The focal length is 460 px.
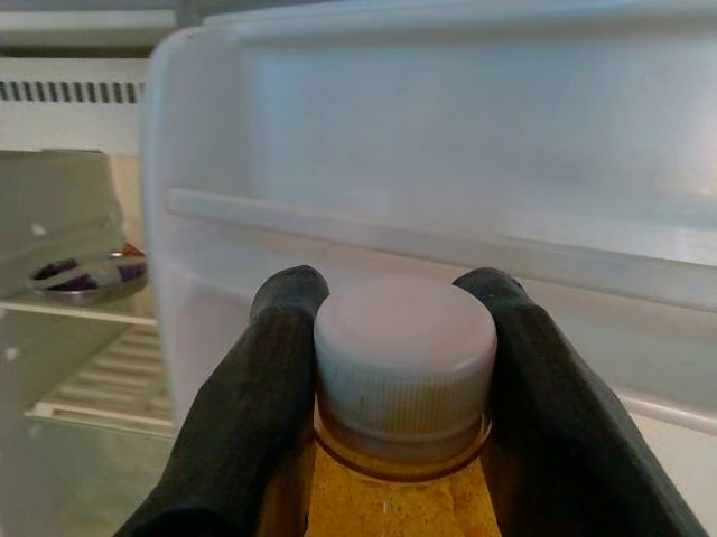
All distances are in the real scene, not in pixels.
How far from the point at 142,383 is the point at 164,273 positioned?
0.502 m

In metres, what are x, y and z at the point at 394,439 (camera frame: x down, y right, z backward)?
(0.025, 0.006, -0.065)

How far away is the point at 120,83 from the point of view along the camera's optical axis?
419 millimetres

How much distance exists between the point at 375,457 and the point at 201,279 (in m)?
0.173

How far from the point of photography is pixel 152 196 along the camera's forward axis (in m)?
0.211

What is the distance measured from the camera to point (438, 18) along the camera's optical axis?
0.192 meters

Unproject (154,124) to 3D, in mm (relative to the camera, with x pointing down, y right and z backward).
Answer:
(-67, -96, -212)

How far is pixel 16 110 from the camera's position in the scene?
1.475 feet

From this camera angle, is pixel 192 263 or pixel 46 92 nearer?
pixel 192 263

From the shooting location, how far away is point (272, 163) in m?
0.253

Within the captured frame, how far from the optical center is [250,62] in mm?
239

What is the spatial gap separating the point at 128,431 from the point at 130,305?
0.162 metres

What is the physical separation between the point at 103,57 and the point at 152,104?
284 millimetres

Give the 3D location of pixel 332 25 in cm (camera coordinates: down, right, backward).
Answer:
(-11.7, -1.2, -21.6)

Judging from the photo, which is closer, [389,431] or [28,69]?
[389,431]

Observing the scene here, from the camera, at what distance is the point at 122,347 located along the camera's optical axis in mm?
727

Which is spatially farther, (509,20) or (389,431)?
(509,20)

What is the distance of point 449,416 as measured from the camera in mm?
65

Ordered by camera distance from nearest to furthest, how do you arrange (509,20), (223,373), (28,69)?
(223,373) < (509,20) < (28,69)

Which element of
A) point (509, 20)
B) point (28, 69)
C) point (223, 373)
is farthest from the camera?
point (28, 69)

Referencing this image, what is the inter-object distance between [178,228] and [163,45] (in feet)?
0.292

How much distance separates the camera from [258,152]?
10.00 inches

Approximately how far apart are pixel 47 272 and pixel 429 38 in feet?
2.031
